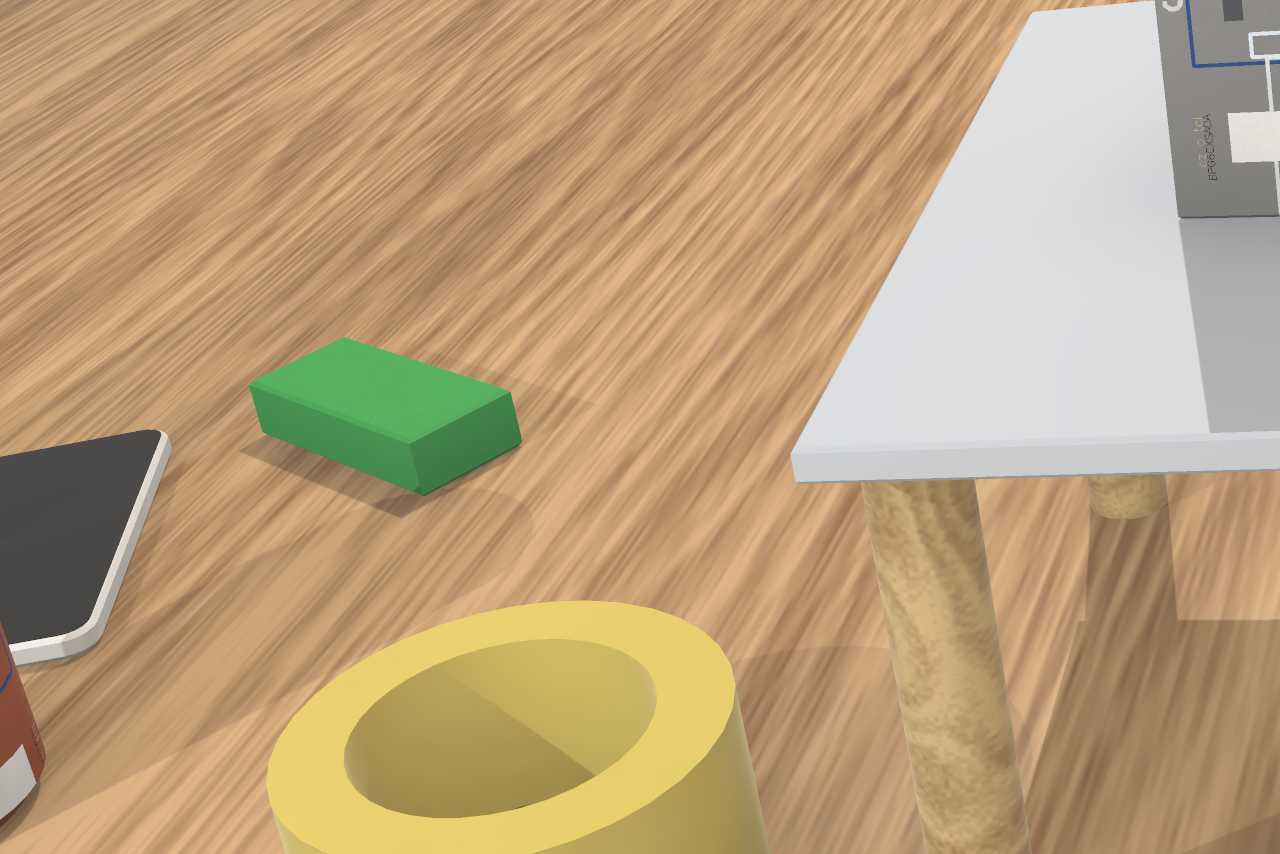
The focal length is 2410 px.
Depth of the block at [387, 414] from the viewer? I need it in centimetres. 82
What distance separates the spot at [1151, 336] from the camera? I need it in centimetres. 47
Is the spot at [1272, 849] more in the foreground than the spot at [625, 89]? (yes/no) Yes
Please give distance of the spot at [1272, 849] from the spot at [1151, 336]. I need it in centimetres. 15
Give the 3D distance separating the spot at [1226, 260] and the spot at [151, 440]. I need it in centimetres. 48
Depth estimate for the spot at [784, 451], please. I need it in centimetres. 78
